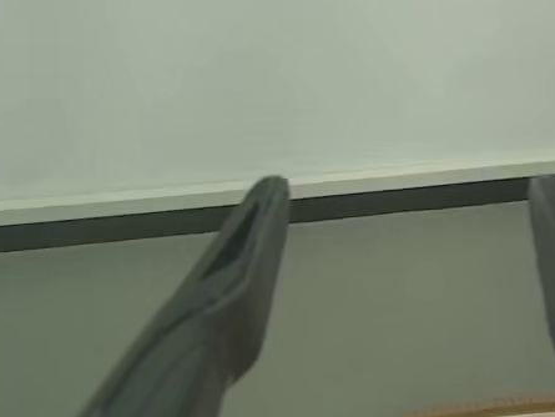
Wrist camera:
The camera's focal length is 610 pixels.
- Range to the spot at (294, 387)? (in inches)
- approximately 23.8 inches
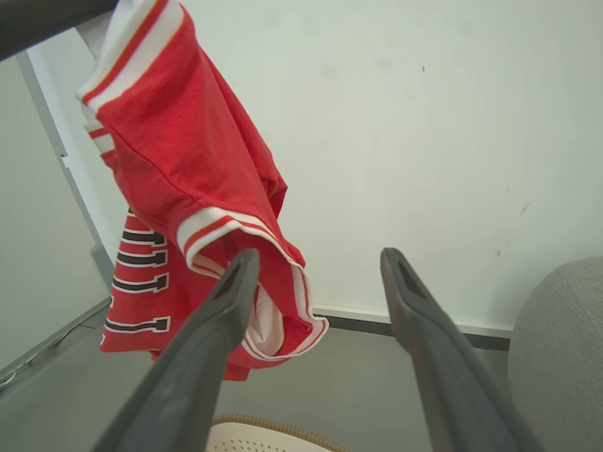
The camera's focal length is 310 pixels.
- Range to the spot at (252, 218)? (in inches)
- approximately 6.3 inches
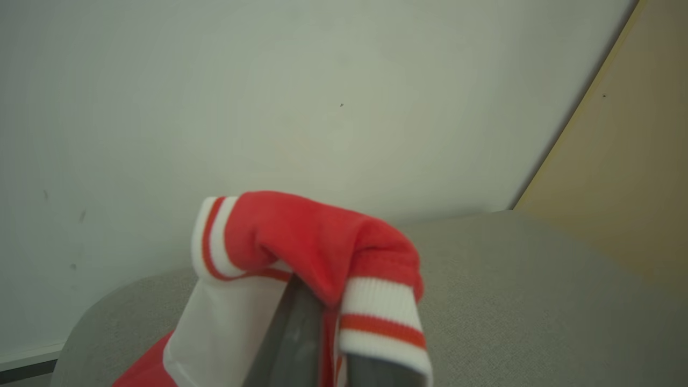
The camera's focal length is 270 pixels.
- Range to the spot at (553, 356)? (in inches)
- approximately 10.9 inches
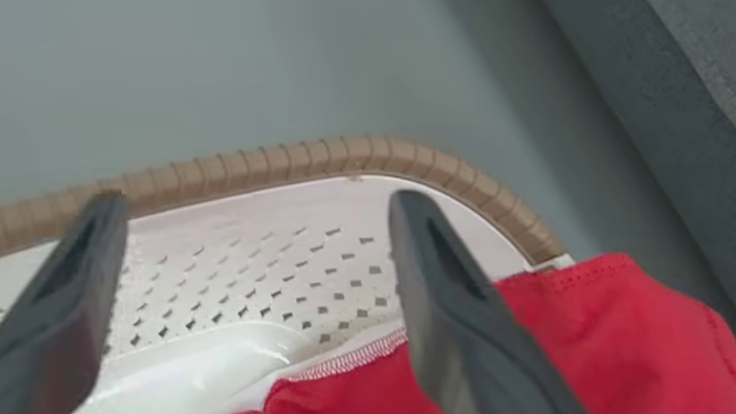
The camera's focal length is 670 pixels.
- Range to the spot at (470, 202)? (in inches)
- approximately 8.7 inches
